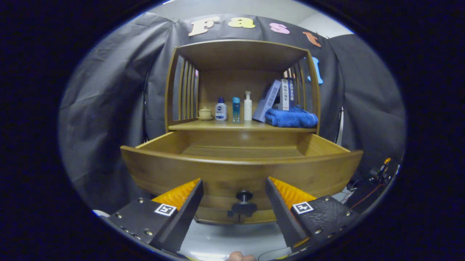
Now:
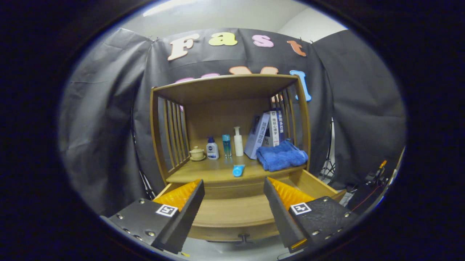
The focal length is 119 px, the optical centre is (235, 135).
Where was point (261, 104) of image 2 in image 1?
[273, 76]
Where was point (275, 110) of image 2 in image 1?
[286, 79]
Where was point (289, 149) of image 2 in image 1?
[299, 111]
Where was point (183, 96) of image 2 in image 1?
[200, 59]
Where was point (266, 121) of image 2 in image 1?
[277, 86]
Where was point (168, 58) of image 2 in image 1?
[189, 34]
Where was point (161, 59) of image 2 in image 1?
[182, 35]
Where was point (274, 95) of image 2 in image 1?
[287, 70]
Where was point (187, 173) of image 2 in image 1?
[192, 125]
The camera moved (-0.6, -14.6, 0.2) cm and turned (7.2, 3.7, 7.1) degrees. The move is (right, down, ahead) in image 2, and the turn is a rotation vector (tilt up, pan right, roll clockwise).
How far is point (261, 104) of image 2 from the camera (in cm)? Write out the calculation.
Match in image 1: (273, 76)
Lens distortion: too large to triangulate
Estimated depth ≈ 71.0 cm
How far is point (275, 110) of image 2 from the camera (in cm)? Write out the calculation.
Match in image 1: (286, 79)
Lens distortion: too large to triangulate
Estimated depth ≈ 55.4 cm
